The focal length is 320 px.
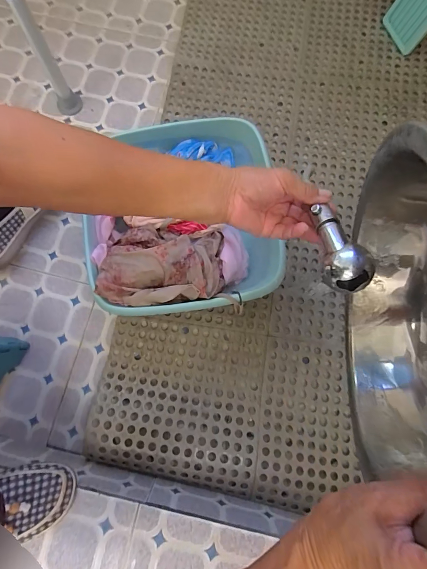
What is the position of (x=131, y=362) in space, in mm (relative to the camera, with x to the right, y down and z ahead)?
(-149, 142, 592)

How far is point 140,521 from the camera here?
461mm

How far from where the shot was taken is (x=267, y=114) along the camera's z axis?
70.5 centimetres

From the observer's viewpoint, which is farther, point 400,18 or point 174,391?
point 400,18

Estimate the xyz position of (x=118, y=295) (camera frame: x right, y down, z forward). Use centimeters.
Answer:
(-14.5, 1.6, 49.2)

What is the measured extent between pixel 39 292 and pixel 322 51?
2.707ft

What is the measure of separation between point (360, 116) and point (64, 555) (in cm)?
94.8

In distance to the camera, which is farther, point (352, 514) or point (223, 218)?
point (223, 218)

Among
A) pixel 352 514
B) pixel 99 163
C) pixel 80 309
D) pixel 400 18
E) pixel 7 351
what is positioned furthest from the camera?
pixel 400 18

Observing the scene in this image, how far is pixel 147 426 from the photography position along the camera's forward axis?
1.794ft

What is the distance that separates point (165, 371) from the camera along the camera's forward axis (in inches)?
23.56

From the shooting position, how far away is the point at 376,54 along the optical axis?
29.20 inches

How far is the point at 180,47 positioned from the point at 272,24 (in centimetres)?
22.8

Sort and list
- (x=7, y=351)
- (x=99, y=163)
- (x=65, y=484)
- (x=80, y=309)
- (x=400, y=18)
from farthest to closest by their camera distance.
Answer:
(x=400, y=18)
(x=80, y=309)
(x=7, y=351)
(x=65, y=484)
(x=99, y=163)

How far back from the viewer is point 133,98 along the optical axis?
0.71 m

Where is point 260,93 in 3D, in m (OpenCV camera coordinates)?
(0.105, -0.430, 0.716)

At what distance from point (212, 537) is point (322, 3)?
43.82 inches

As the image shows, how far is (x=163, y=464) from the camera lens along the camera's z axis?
21.26 inches

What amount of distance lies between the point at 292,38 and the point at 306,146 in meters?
0.30

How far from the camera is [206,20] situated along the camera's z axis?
761mm

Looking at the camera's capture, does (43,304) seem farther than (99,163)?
Yes

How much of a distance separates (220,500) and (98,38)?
39.57 inches

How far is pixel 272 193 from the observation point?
1.140 ft
